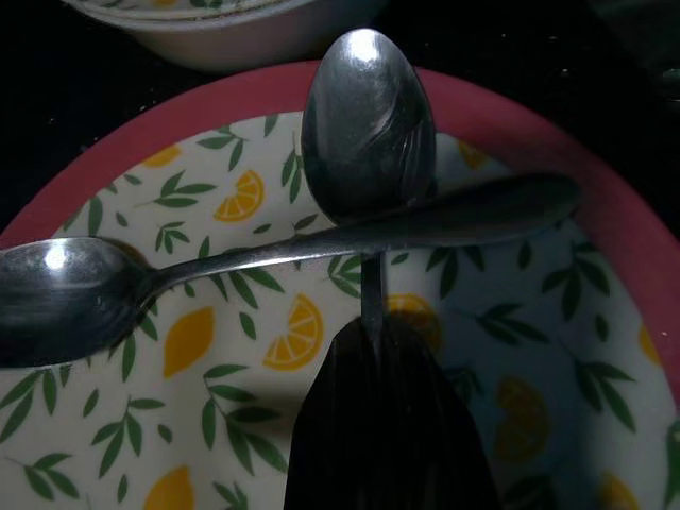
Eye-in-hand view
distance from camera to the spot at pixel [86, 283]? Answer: 125 mm
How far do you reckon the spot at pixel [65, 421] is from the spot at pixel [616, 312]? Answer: 142 mm
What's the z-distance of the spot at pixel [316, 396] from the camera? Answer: 81 mm
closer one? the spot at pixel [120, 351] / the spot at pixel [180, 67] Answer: the spot at pixel [120, 351]
